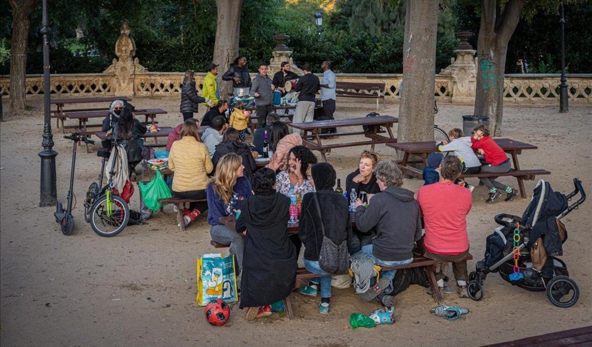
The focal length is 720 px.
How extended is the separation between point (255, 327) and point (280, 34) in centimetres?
2141

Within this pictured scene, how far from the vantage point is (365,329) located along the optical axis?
634cm

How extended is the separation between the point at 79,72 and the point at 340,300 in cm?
2359

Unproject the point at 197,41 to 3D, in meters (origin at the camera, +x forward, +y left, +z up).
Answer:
(28.84, 3.96, 5.30)

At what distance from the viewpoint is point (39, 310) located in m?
6.76

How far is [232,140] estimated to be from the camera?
9.61 m

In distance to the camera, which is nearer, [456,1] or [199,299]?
[199,299]

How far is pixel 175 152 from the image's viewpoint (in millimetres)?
9234

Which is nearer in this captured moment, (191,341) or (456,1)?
(191,341)

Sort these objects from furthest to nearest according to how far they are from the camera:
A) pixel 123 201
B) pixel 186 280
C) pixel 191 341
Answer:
pixel 123 201, pixel 186 280, pixel 191 341

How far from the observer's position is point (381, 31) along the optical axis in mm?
40938

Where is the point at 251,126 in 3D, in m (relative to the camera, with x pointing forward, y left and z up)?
(16.73, 1.03, 1.09)

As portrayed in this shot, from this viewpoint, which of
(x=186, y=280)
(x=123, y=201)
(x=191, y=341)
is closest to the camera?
(x=191, y=341)

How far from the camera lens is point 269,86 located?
1580 centimetres

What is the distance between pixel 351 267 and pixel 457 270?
113cm

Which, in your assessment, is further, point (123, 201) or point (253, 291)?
point (123, 201)

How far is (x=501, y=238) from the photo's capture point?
7012 millimetres

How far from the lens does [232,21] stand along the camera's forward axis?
19703 millimetres

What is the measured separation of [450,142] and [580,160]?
4.39 m

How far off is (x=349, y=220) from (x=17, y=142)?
12245 mm

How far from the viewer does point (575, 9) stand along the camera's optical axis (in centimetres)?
2591

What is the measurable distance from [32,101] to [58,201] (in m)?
15.2

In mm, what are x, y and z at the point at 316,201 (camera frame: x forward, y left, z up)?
(6414, -187, -246)
